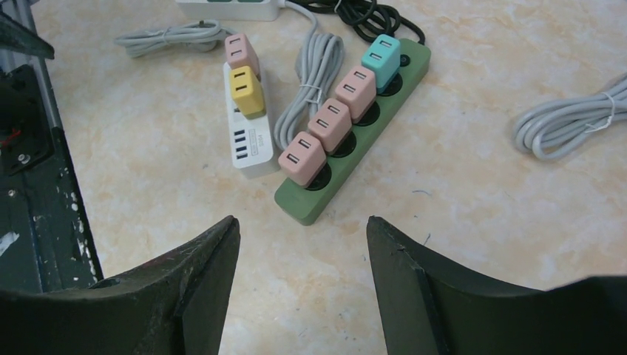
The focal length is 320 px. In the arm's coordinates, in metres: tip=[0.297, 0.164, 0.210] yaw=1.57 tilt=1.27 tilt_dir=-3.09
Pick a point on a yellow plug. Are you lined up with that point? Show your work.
Yellow plug: pixel (247, 94)
Going straight down, the gripper lands at: (337, 273)
Gap right in the picture ≈ -0.084 m
Gap up in the picture ≈ 0.173 m
Picture right, in the arm's axes = (cos(yaw), sin(yaw)) = (cos(1.57), sin(1.57)) = (0.001, 1.000)
Picture up, in the arm's axes = (-sin(yaw), cos(yaw)) = (-1.000, 0.001)
Move = gap right · picture right + gap up · picture up = -0.084 · (0.001, 1.000) + 0.173 · (-1.000, 0.001) = (-0.173, -0.084) m
Goal = tip + move = (0.297, 0.164) + (-0.173, -0.084) = (0.124, 0.080) m
Distance to move = √((-0.173)² + (-0.084)²) = 0.192 m
Lined up (within 0.02 m)? 0.192 ≥ 0.02, so no
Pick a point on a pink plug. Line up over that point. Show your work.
Pink plug: pixel (330, 123)
Going straight down, the gripper lands at: (337, 273)
Gap right in the picture ≈ 0.002 m
Gap up in the picture ≈ 0.127 m
Picture right, in the arm's axes = (cos(yaw), sin(yaw)) = (cos(1.57), sin(1.57)) = (0.001, 1.000)
Picture up, in the arm's axes = (-sin(yaw), cos(yaw)) = (-1.000, 0.001)
Move = gap right · picture right + gap up · picture up = 0.002 · (0.001, 1.000) + 0.127 · (-1.000, 0.001) = (-0.127, 0.002) m
Goal = tip + move = (0.297, 0.164) + (-0.127, 0.002) = (0.170, 0.166) m
Distance to move = √((-0.127)² + 0.002²) = 0.127 m
Lined up already (within 0.02 m)? 0.127 ≥ 0.02, so no
